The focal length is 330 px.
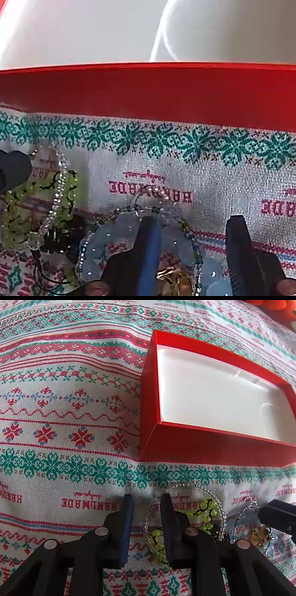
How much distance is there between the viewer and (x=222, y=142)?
134 millimetres

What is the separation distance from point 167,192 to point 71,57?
0.076 m

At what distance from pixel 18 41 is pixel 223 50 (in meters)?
0.117

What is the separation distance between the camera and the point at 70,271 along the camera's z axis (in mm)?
162

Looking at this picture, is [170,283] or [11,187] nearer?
[170,283]

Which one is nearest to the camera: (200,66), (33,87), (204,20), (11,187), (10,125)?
(200,66)

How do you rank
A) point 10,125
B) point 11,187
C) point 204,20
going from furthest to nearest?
1. point 10,125
2. point 11,187
3. point 204,20

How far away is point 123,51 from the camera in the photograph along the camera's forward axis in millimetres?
131

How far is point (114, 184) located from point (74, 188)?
0.081 ft

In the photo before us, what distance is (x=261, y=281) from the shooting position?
0.258 feet

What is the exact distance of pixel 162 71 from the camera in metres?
0.096

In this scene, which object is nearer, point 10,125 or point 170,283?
point 170,283

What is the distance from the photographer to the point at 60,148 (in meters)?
0.176

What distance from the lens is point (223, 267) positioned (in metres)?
0.129

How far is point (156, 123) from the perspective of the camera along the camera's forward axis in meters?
0.151

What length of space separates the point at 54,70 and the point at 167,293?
0.336 ft

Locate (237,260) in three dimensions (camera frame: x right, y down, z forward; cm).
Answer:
(2.6, 3.4, 9.1)

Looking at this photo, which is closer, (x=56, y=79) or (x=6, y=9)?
(x=56, y=79)

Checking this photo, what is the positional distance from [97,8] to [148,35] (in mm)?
37

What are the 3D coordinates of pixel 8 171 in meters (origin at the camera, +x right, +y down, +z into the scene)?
(-0.077, 0.013, 0.167)

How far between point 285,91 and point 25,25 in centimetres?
14.5

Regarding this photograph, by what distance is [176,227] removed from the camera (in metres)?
0.141

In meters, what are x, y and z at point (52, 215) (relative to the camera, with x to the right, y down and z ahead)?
(-0.053, 0.037, 0.173)
